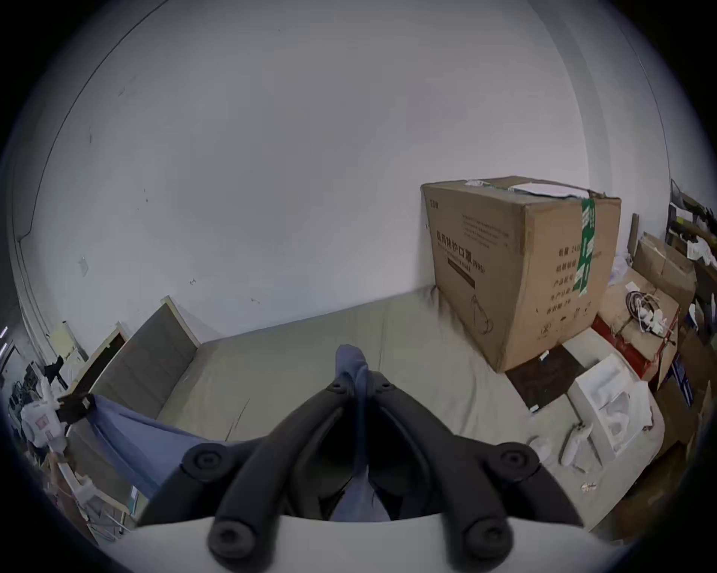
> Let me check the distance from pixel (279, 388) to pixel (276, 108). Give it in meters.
1.108
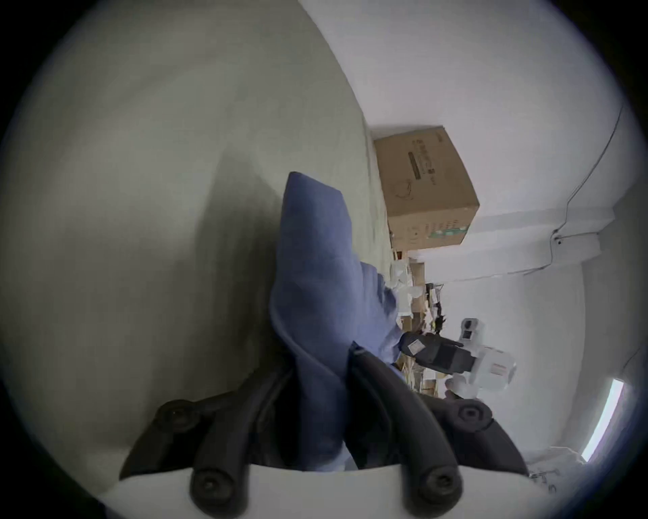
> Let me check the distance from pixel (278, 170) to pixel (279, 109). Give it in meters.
0.062
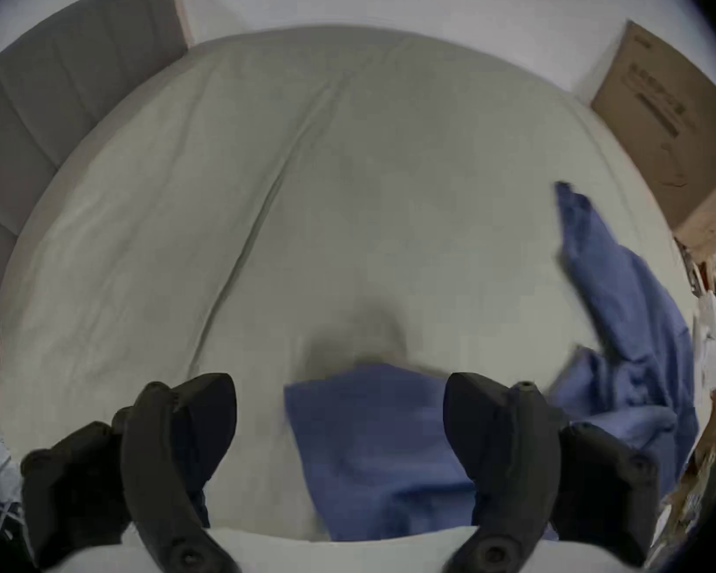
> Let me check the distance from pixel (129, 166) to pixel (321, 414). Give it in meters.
0.323
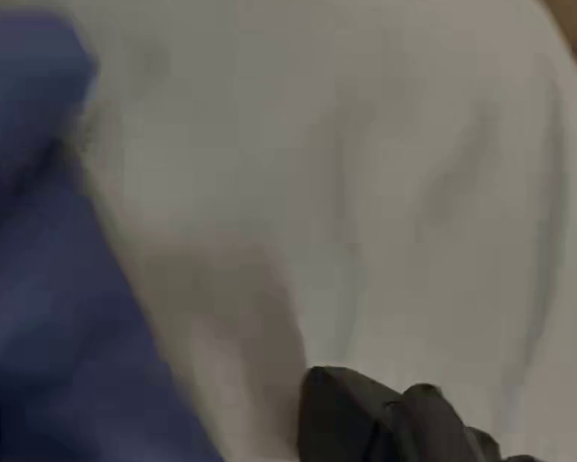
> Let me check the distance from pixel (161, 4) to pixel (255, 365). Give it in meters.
0.126
